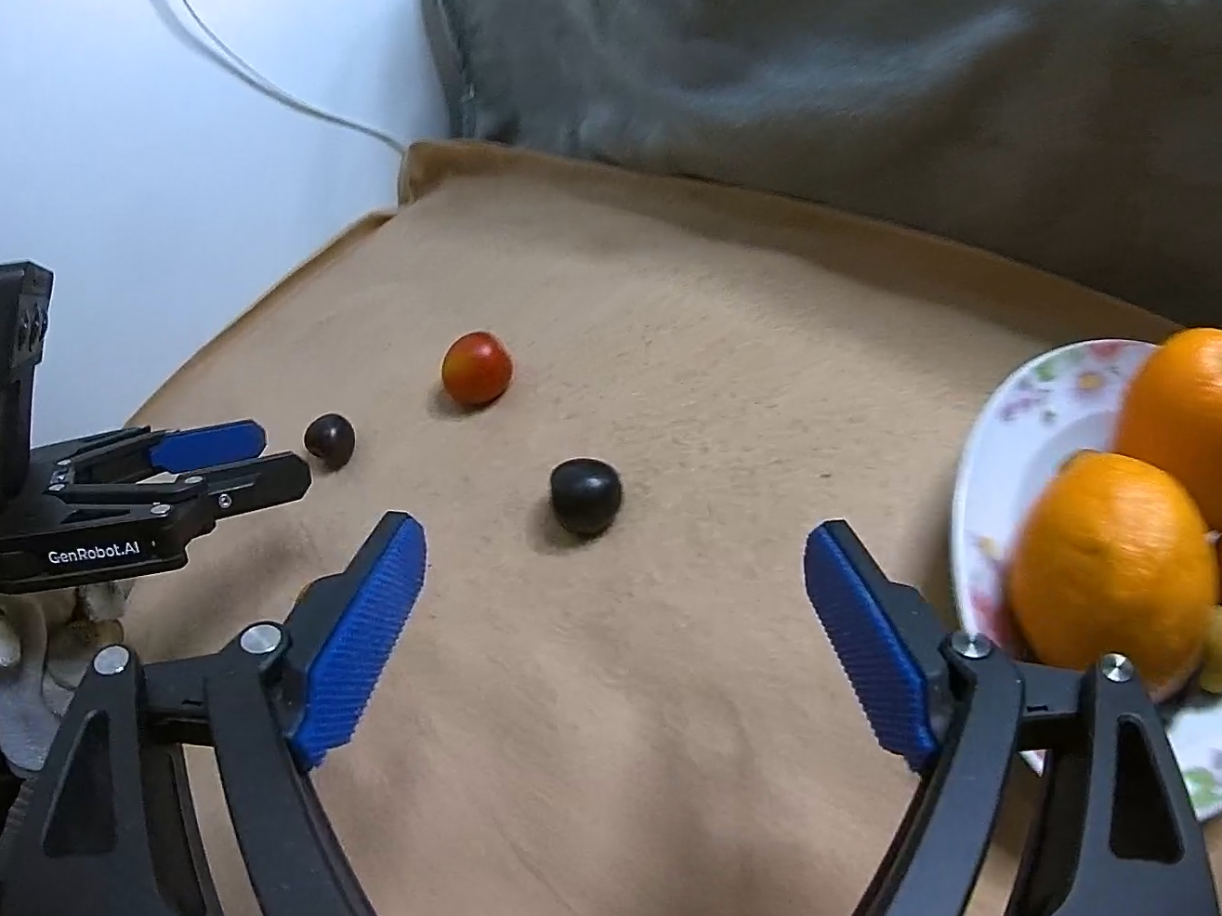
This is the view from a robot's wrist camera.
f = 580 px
To slide the plate at pixel (1057, 408) toward the centre of the photo, which side of it should I push, right or left?
Answer:
right
Someone directly in front of the camera, looking back at it, wants to face the plate at pixel (1057, 408). Should they turn left or right?
Answer:
left
